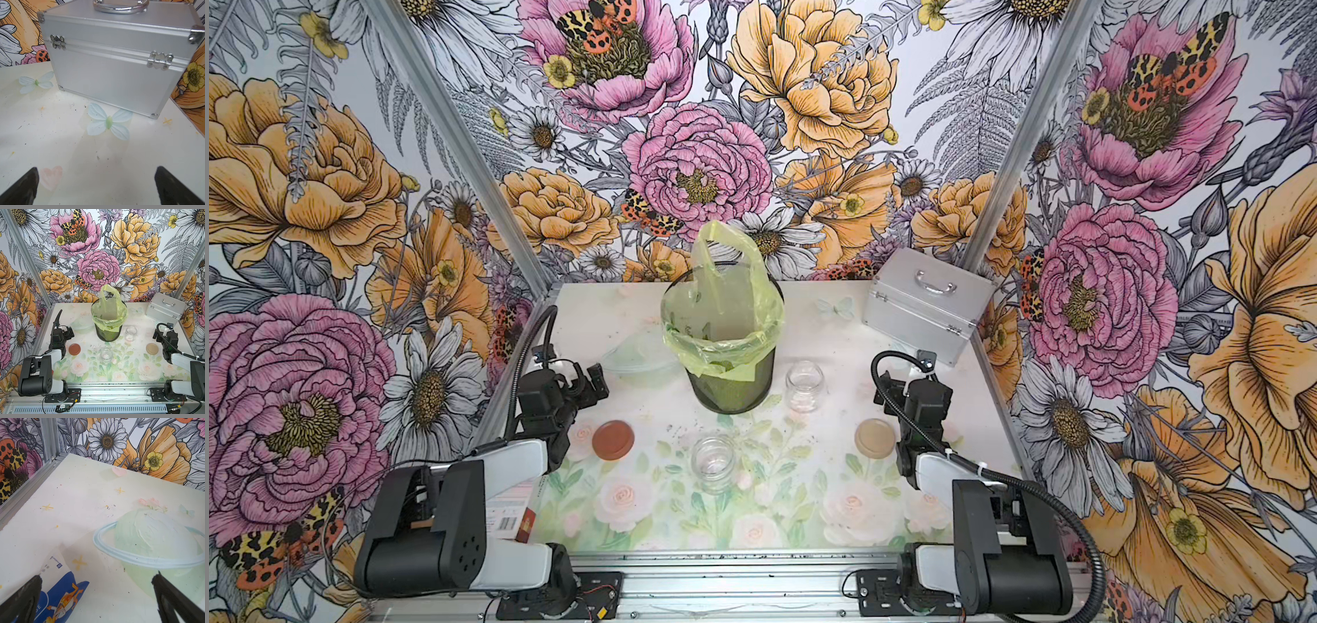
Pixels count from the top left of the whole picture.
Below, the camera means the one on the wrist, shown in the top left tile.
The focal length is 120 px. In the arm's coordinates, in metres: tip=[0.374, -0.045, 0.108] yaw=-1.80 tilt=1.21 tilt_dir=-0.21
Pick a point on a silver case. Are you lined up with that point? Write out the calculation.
Silver case: at (113, 67)
Spot straight below the gripper: (99, 194)
Error right in the picture ~ 0.029 m
Error up in the picture ~ 0.167 m
Picture right, in the arm's axes = (cos(yaw), sin(yaw)) = (cos(-1.80), sin(-1.80)) = (-0.227, -0.974)
Picture up, in the arm's axes = (-sin(yaw), cos(yaw)) = (0.974, -0.227)
Move = error right * picture right + error up * picture up = 0.029 * (-0.227, -0.974) + 0.167 * (0.974, -0.227) = (0.156, -0.066) m
Target = tip + move = (0.374, -0.045) + (0.156, -0.066) = (0.530, -0.111) m
Length of the move = sqrt(0.156**2 + (-0.066)**2) = 0.169 m
Lined up (within 0.02 m)? 0.169 >= 0.02, so no
